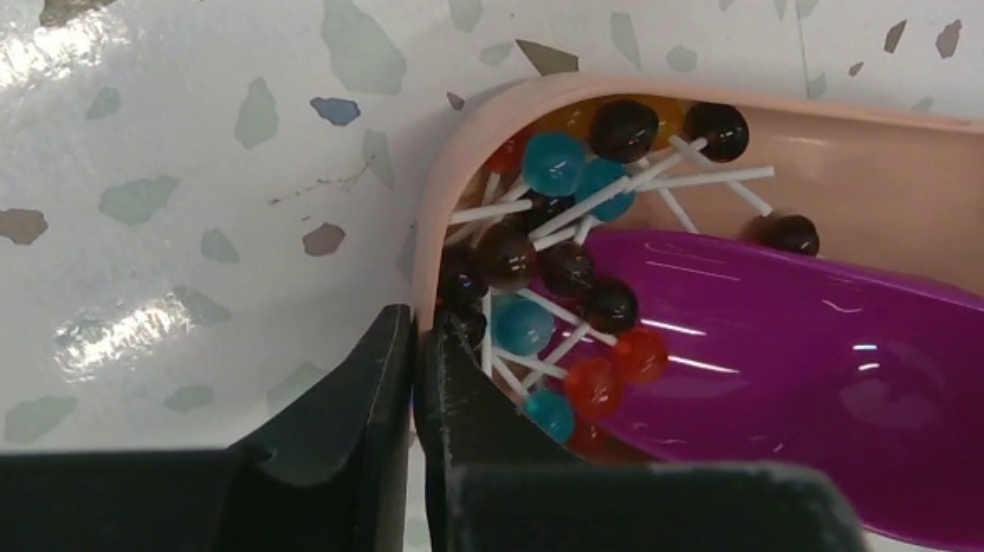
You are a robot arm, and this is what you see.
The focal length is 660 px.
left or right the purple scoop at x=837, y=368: right
